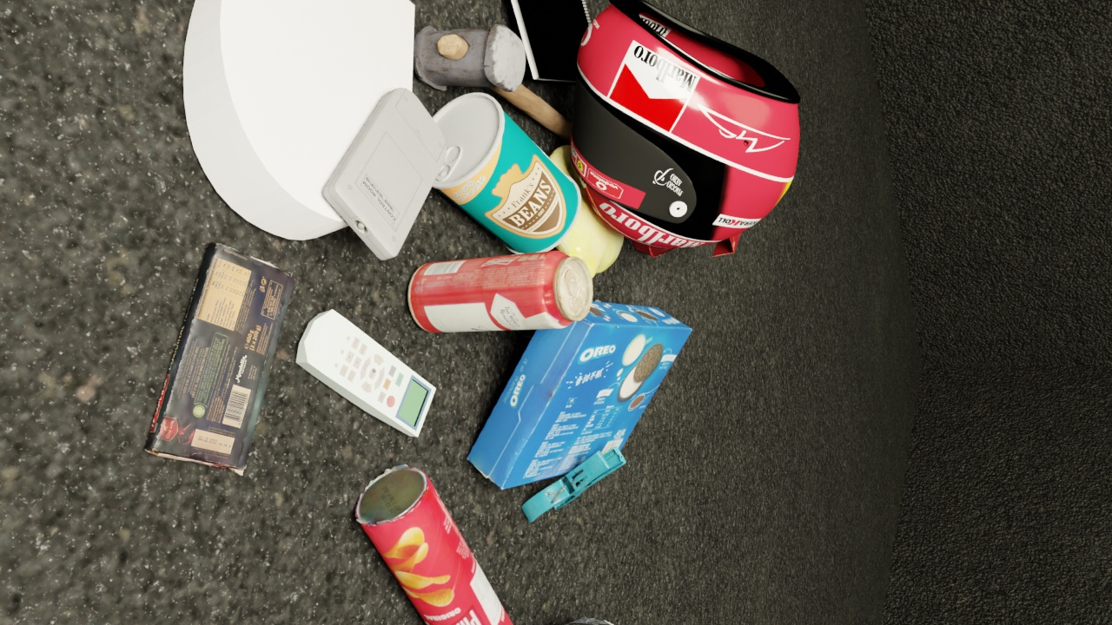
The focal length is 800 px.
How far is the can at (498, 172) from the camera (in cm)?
78.2
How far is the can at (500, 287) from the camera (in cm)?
71.3
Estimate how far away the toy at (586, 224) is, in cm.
94.4
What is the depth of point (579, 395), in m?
0.83
